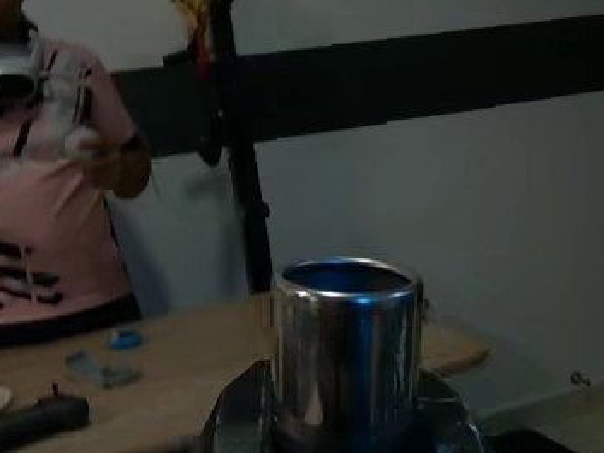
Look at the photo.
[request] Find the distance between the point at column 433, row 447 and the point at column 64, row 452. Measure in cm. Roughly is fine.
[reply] 68
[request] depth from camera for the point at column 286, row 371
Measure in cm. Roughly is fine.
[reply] 8
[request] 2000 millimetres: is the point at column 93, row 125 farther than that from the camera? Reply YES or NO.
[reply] NO
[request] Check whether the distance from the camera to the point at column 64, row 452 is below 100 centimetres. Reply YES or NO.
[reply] YES
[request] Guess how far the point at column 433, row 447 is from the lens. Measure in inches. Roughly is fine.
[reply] 3
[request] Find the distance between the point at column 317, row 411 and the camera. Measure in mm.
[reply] 74
